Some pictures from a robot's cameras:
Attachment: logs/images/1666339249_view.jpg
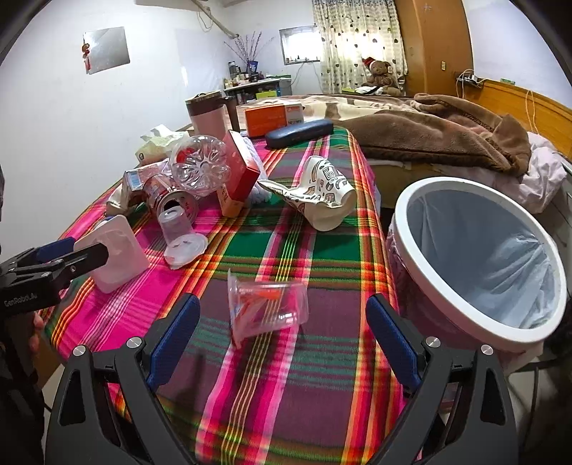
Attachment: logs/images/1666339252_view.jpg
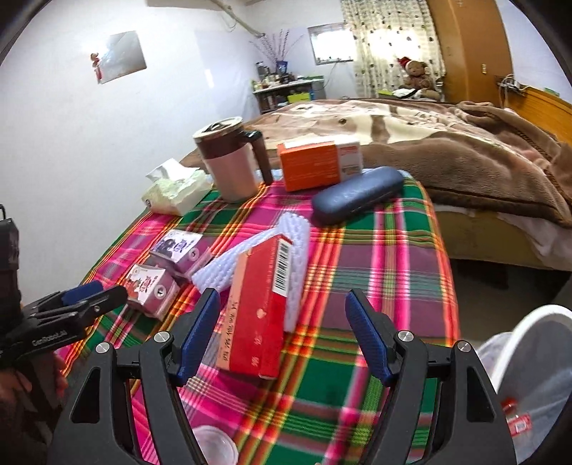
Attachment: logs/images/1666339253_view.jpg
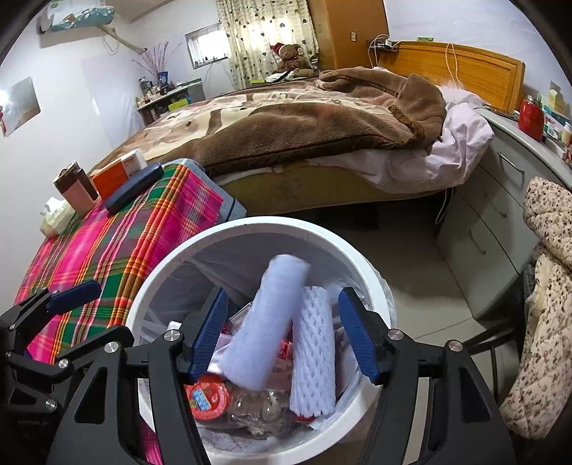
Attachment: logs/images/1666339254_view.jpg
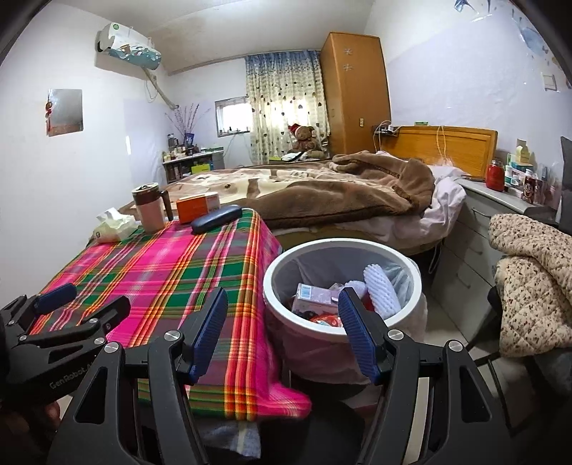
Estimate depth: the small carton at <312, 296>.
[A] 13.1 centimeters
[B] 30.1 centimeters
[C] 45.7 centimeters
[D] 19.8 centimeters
[B] 30.1 centimeters

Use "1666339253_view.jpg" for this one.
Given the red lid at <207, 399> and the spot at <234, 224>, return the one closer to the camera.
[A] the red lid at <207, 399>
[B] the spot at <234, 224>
[A] the red lid at <207, 399>

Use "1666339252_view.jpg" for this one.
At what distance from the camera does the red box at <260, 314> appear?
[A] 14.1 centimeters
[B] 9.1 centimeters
[A] 14.1 centimeters

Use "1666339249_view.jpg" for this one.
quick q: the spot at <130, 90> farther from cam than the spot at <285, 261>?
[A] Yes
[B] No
[A] Yes

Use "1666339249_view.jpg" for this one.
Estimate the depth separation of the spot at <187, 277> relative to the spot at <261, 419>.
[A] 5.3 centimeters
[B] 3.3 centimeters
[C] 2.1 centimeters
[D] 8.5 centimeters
[D] 8.5 centimeters

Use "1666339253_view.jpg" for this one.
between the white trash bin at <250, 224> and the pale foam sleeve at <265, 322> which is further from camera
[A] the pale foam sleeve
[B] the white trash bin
[B] the white trash bin

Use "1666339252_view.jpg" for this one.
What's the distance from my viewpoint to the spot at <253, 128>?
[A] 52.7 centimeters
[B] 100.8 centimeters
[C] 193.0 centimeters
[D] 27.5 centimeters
[B] 100.8 centimeters

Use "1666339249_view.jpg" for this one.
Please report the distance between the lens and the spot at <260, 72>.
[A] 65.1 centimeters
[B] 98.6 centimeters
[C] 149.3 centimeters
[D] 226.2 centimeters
[D] 226.2 centimeters

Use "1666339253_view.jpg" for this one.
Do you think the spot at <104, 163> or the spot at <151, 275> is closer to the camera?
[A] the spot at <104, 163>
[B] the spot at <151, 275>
[B] the spot at <151, 275>

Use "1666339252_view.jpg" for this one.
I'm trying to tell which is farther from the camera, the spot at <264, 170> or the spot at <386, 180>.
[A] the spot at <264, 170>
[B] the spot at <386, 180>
[A] the spot at <264, 170>

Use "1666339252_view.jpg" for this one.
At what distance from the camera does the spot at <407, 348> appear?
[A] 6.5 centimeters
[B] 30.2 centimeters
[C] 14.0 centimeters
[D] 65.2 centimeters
[A] 6.5 centimeters

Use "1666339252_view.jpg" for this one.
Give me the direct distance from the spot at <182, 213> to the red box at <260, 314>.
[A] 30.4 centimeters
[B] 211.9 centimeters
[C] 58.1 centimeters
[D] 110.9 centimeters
[A] 30.4 centimeters

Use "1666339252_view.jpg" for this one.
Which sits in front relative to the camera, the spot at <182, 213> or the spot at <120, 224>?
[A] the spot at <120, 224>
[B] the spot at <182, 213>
[B] the spot at <182, 213>

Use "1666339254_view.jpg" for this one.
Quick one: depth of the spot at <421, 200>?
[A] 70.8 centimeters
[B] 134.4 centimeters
[A] 70.8 centimeters

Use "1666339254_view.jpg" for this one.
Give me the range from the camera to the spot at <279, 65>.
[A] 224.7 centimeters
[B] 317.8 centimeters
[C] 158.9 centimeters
[A] 224.7 centimeters

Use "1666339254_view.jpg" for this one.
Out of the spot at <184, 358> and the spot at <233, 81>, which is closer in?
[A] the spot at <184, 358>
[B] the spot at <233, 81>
[A] the spot at <184, 358>

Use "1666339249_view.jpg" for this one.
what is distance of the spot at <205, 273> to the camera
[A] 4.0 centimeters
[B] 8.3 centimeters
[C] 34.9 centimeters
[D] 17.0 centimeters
[D] 17.0 centimeters

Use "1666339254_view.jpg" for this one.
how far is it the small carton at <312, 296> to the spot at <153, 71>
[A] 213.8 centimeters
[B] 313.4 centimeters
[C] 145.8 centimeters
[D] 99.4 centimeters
[B] 313.4 centimeters

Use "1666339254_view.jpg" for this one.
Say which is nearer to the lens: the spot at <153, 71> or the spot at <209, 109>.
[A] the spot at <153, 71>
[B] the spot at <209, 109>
[A] the spot at <153, 71>

